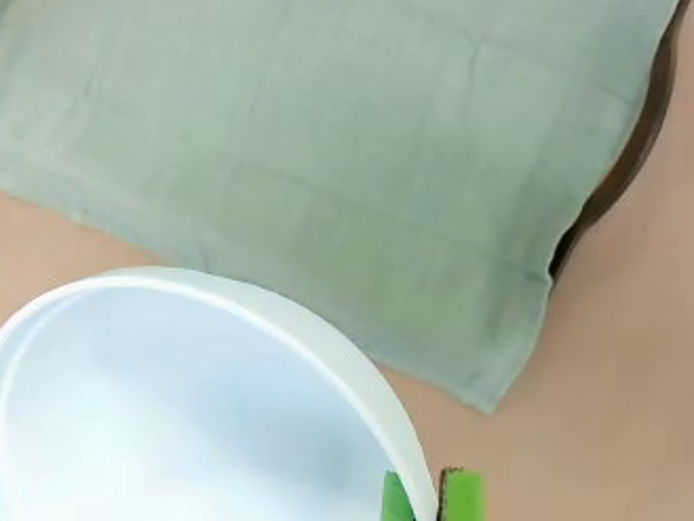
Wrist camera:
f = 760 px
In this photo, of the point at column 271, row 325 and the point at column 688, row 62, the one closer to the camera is the point at column 271, row 325.
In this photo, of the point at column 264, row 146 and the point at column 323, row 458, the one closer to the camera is the point at column 323, row 458.
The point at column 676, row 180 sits 37.8cm from the camera.
